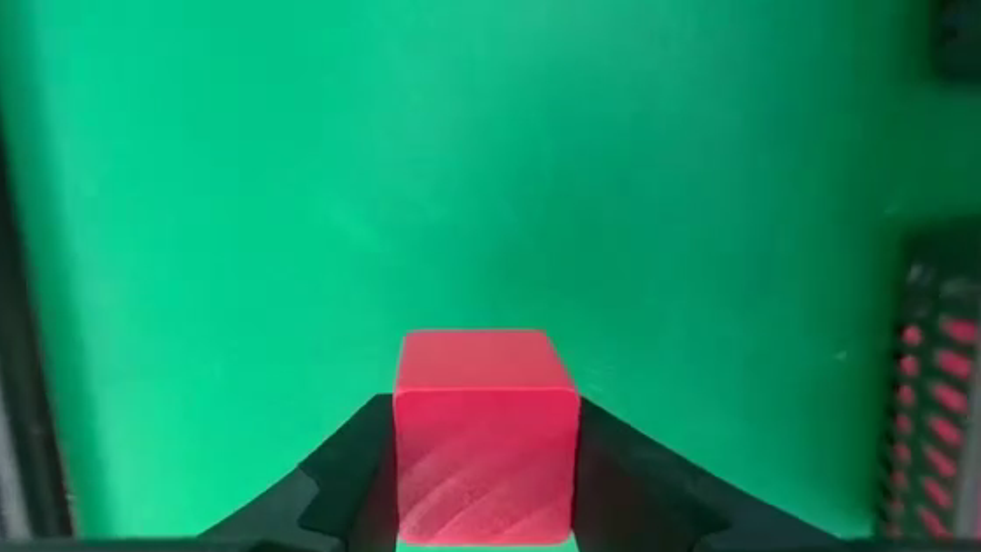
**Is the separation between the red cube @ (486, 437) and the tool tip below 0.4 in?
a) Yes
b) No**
b

